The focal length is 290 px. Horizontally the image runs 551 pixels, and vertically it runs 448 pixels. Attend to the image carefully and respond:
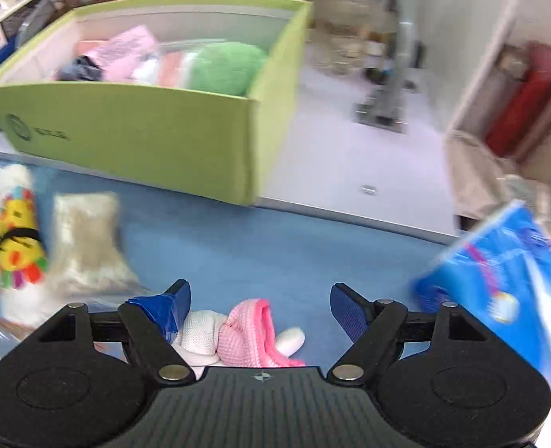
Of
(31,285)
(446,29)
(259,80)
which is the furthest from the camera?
(446,29)

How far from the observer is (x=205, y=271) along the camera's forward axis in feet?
0.60

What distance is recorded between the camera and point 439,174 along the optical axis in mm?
218

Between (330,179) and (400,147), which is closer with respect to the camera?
(330,179)

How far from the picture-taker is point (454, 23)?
20.5cm

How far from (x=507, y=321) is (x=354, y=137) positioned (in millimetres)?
178

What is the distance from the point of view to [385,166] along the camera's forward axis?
0.22 meters

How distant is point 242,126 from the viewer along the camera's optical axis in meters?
0.13

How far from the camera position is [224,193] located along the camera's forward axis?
184mm

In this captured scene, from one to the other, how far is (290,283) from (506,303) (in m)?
0.13

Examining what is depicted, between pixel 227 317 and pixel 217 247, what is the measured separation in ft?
0.15

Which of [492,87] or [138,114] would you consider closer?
[138,114]

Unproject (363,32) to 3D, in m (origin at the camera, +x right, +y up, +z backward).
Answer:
(0.088, 0.184, -0.234)

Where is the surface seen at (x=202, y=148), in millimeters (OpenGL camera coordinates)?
(-38, 39, -149)

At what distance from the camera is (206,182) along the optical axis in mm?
178

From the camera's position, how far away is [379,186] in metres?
0.21

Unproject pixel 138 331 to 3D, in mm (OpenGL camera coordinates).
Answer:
(-37, -30, -71)

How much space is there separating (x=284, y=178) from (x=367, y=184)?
6.1 cm

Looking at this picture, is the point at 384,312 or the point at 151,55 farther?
the point at 151,55

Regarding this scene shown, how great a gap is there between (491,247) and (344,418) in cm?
14.2

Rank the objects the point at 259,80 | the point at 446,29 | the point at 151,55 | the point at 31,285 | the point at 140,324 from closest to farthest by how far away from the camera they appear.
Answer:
the point at 140,324
the point at 259,80
the point at 31,285
the point at 151,55
the point at 446,29

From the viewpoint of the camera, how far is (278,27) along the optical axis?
21.4cm

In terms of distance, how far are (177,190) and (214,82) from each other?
0.08 meters
